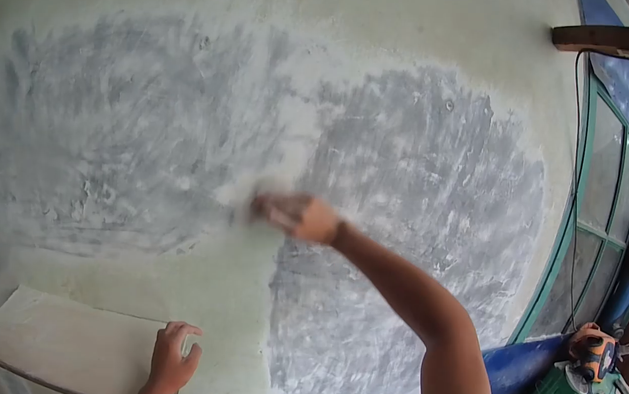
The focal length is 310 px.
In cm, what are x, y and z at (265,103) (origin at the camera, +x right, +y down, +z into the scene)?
(-7.1, -15.0, 47.4)

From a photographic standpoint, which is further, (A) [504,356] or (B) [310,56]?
(A) [504,356]

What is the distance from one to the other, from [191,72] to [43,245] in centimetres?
47.5

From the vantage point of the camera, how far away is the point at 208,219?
51.3 centimetres

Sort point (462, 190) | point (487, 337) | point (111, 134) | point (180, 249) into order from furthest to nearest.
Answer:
point (487, 337) > point (462, 190) > point (180, 249) > point (111, 134)

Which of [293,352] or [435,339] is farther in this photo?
[293,352]

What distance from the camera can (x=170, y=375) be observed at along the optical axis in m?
0.374

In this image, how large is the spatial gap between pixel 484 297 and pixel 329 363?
426mm

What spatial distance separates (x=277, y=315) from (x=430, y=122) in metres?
0.478

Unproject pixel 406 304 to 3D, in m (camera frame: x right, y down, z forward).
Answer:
(0.127, 0.134, 0.379)

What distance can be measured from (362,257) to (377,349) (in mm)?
368

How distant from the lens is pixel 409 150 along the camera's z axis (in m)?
0.534

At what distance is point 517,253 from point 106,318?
99.4cm

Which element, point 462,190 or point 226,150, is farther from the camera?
point 462,190

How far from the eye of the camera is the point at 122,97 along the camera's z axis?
0.424 meters

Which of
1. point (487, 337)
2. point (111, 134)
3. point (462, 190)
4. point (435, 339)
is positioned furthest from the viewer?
point (487, 337)

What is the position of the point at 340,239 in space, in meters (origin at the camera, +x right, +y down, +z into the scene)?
(0.040, 0.063, 0.467)

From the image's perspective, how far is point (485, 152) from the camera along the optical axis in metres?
0.563

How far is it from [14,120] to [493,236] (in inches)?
41.30

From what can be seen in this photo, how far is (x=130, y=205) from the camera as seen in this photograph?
0.479m

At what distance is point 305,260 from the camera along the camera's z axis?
56.9cm

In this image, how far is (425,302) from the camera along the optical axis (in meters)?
0.354

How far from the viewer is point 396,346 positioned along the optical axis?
67.6 cm
